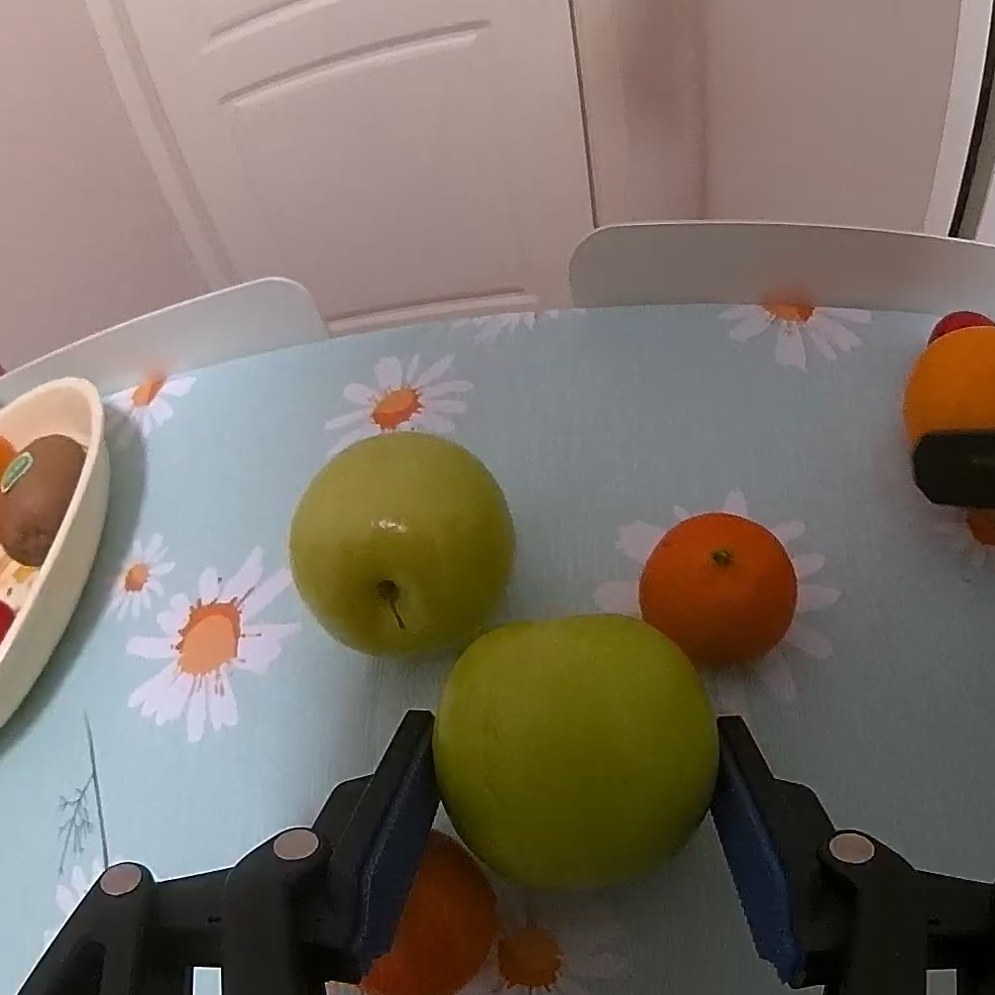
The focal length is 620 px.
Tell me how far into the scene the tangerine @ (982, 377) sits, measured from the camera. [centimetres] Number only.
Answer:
13.6
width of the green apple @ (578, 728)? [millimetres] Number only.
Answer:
46
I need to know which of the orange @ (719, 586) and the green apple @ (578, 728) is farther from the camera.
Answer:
orange
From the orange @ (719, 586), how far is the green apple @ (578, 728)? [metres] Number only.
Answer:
0.052
